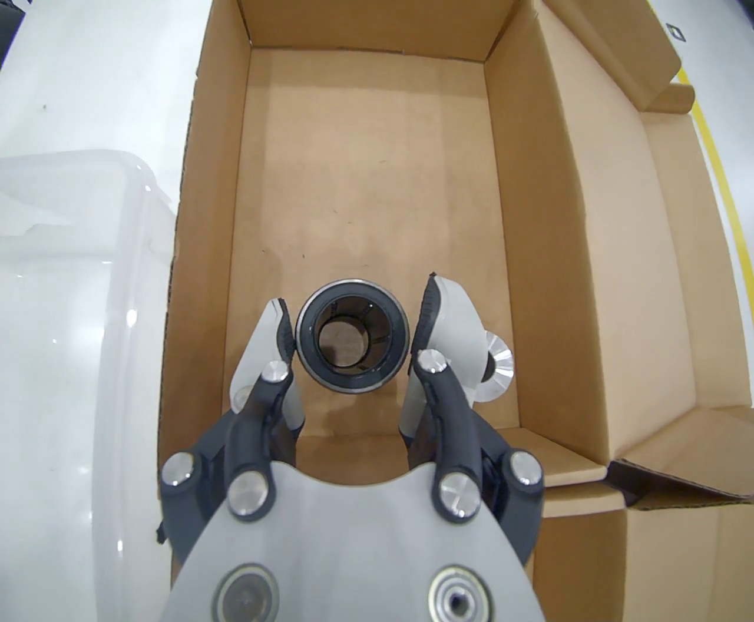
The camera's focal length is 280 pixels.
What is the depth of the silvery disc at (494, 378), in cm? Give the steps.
Actual size ≈ 3.3 cm
Edges: (490, 401), (502, 339)
Apparent size = √((502 - 490)² + (401 - 339)²) = 63 px
Distance from the camera = focal length × actual size / apparent size = 280 × 3.3 / 63 = 14.7 cm
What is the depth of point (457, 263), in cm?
20.9
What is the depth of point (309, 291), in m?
0.20
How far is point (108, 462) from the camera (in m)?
0.09
